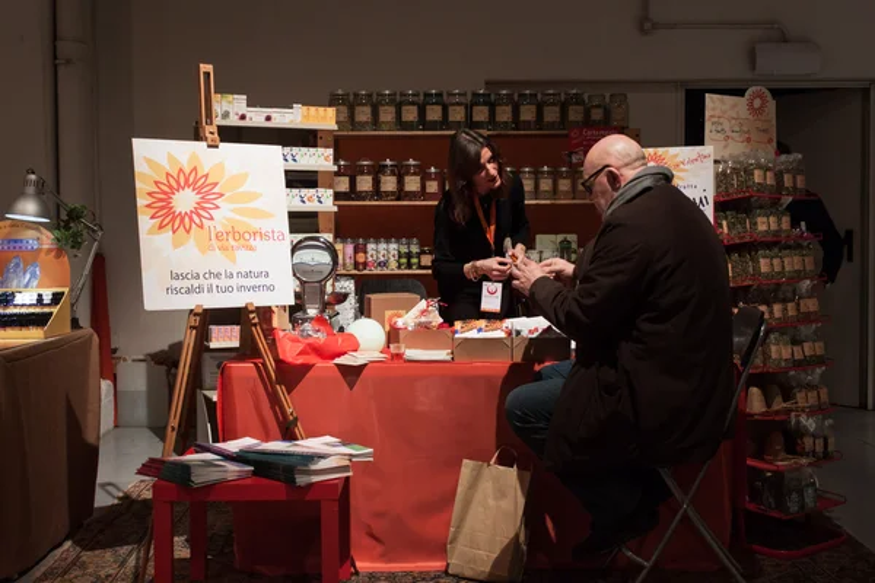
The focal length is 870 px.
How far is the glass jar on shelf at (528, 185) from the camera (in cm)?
603.1
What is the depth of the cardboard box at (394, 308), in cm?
380.5
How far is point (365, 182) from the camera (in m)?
5.902
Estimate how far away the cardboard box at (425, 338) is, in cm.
328.9
